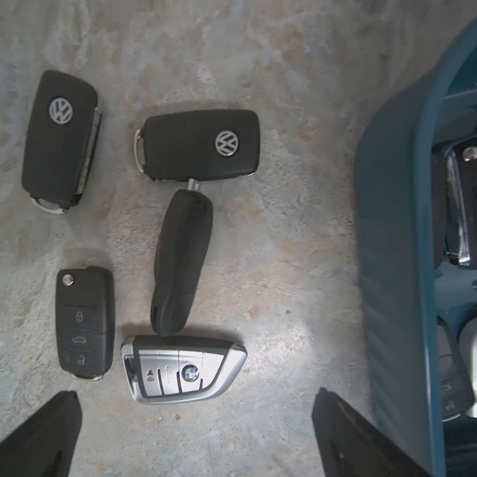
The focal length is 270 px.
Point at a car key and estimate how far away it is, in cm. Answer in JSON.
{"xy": [177, 368], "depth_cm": 16.1}
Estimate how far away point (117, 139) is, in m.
0.153
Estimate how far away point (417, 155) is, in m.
0.092
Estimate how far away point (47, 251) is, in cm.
16.4
